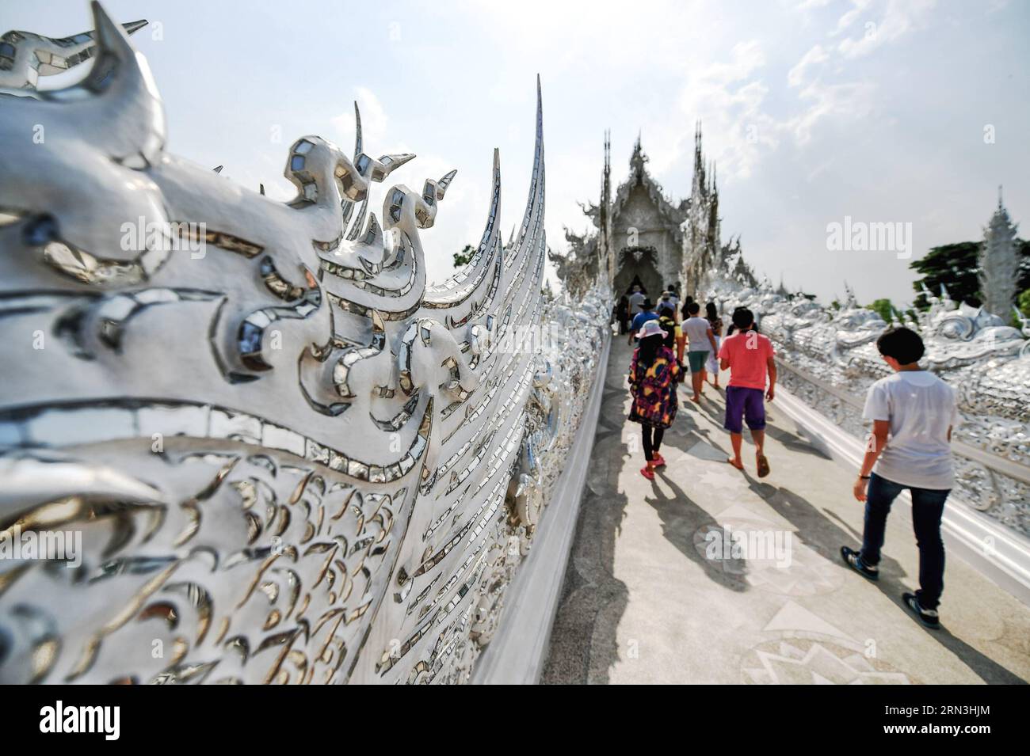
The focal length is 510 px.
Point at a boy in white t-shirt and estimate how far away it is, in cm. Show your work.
Location: (906, 466)
Endpoints: (906, 328), (927, 626)
Size in the image = sqrt((927 - 906)^2 + (626 - 328)^2) = 299 px
Physical size: about 171.8 cm
Distance = focal length * physical size / size in the image = 510 * 171.8 / 299 = 293.0 cm
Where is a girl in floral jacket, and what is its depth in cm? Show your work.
Location: (652, 392)
Endpoints: (652, 320), (652, 478)
Size in the image = 478 - 320 = 158 px
Physical size: about 142.1 cm
Distance = focal length * physical size / size in the image = 510 * 142.1 / 158 = 458.7 cm
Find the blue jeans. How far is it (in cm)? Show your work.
Location: (920, 525)
Endpoints: (875, 473), (940, 602)
Size in the image = sqrt((940 - 875)^2 + (602 - 473)^2) = 144 px
Physical size: about 81.7 cm
Distance = focal length * physical size / size in the image = 510 * 81.7 / 144 = 289.4 cm
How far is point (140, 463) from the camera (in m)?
1.218
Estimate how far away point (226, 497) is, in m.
1.310
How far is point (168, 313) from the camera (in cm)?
124.4
